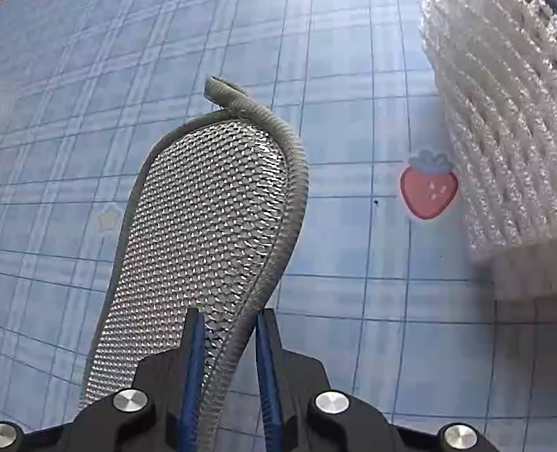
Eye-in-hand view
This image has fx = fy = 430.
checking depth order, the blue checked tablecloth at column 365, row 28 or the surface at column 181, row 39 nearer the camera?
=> the blue checked tablecloth at column 365, row 28
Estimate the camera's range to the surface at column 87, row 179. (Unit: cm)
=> It's 24.1 centimeters away.
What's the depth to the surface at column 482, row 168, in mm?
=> Approximately 137 millimeters.
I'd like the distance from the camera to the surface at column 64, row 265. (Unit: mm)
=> The depth is 222 millimeters.
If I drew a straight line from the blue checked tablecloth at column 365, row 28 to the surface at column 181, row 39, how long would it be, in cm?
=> I'd say 12.4 centimeters.
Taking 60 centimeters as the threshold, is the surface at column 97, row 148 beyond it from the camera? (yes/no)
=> no
